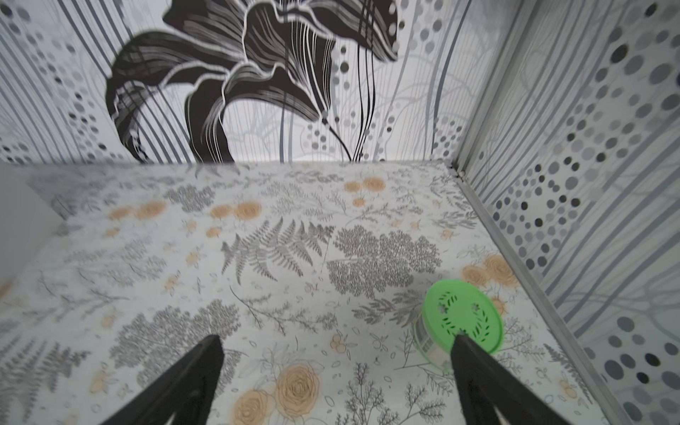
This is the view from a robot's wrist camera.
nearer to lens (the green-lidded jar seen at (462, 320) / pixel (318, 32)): the green-lidded jar seen at (462, 320)
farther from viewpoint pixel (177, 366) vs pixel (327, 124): pixel (327, 124)
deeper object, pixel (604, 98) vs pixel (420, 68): pixel (420, 68)
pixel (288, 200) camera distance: 0.386 m
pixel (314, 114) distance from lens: 0.440 m
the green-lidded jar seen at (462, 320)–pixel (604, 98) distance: 0.291 m
